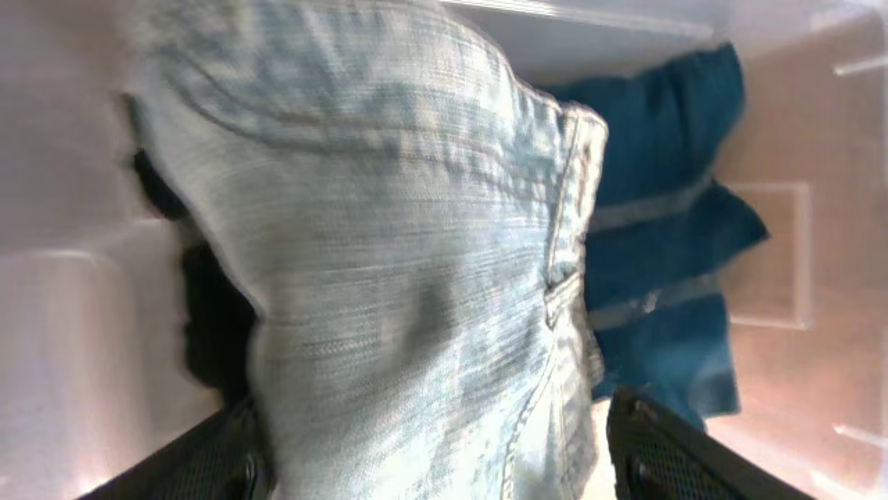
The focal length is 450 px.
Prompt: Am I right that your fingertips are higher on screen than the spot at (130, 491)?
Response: Yep

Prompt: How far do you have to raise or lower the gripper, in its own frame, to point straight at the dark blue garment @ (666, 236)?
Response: Down: 3.5 centimetres

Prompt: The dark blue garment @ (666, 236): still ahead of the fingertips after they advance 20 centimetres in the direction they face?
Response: Nope

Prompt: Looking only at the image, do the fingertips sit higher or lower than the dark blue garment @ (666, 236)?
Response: Lower

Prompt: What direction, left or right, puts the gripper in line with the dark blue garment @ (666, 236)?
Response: Right

